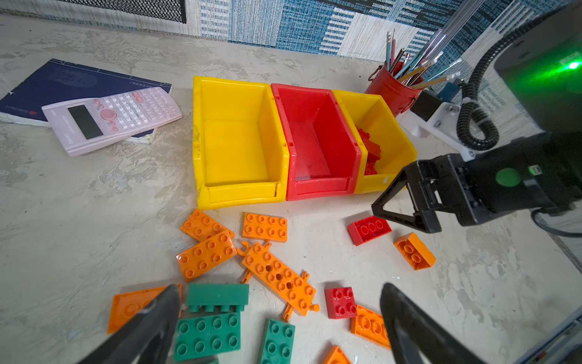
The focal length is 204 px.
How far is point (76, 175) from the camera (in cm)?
26.6
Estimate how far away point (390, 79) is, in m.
0.407
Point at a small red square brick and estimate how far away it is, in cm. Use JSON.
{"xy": [340, 302], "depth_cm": 25.7}
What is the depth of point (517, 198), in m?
0.177
